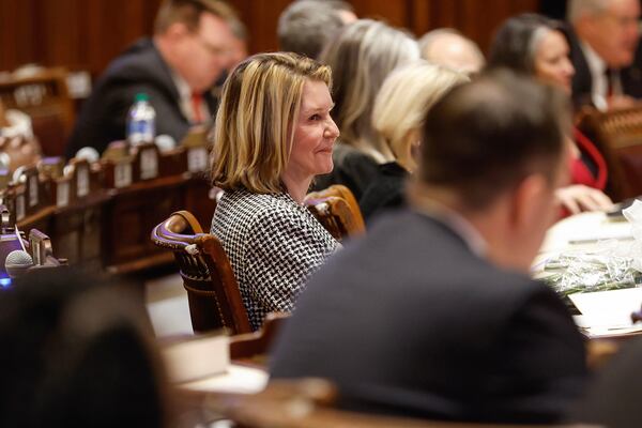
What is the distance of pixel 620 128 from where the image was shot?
10766mm

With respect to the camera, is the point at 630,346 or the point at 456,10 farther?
the point at 456,10

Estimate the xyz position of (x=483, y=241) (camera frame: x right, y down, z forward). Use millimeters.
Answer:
(220, 37, 3324)

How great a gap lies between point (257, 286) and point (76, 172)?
3.73 meters

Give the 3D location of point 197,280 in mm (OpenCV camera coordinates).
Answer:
(-276, 149, 5461)

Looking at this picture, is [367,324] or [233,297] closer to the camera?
[367,324]

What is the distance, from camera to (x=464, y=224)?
331 centimetres

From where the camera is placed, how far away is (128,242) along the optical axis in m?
10.4

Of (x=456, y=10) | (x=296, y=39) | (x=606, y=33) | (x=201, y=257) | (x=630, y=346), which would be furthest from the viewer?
(x=456, y=10)

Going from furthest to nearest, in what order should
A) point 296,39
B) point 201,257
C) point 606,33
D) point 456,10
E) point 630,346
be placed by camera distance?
point 456,10 → point 606,33 → point 296,39 → point 201,257 → point 630,346

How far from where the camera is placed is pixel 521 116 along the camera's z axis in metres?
3.29

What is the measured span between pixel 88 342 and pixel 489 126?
1.03 meters

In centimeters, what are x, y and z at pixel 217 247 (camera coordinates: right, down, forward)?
(-22, 7, 512)

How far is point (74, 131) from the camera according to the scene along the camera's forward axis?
13016 mm

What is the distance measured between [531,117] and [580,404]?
1.44ft

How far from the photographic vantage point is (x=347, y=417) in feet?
9.18

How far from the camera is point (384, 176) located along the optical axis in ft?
24.4

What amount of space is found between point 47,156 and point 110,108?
49.6 inches

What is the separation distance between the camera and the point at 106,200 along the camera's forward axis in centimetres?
973

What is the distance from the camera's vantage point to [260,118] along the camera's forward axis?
19.0ft

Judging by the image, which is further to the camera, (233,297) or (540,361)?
(233,297)

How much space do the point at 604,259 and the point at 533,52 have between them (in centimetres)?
563

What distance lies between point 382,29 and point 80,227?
1347 mm
